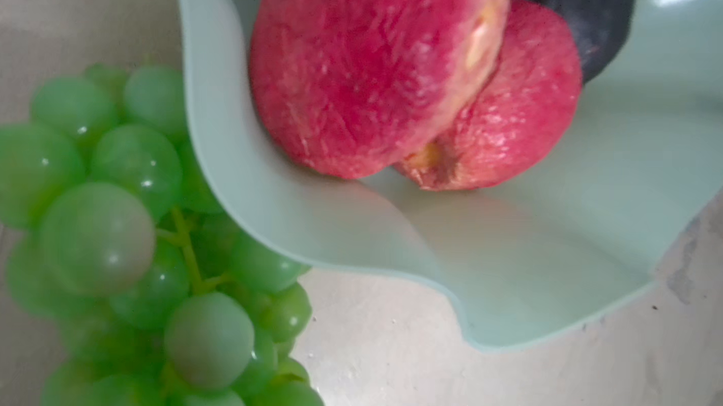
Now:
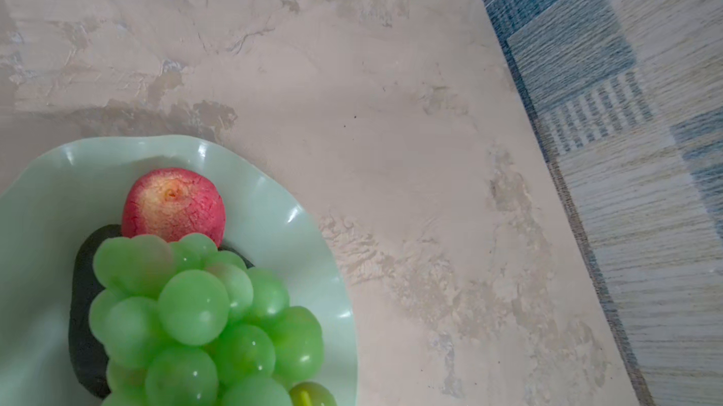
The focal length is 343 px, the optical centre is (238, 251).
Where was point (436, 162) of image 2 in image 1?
out of view
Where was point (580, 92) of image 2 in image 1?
out of view
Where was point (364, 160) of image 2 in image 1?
out of view
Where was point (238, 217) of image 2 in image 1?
out of view
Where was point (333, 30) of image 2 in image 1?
out of view
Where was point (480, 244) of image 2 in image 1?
out of view
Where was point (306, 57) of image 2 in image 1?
out of view
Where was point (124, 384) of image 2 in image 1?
moved
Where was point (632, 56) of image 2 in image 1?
out of view
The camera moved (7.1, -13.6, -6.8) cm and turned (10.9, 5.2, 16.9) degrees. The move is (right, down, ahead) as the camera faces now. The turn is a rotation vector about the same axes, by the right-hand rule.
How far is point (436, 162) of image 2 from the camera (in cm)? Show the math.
Match in image 1: out of view, so can't triangulate
Estimated depth ≈ 39.1 cm
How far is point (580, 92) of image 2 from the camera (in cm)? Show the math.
Match in image 1: out of view, so can't triangulate
Estimated depth ≈ 49.5 cm
